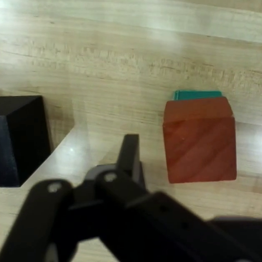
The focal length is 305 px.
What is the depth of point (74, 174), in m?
0.34
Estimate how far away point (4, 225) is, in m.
0.36
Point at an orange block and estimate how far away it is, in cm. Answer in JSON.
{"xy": [200, 146], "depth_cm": 20.4}
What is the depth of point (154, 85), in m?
0.30
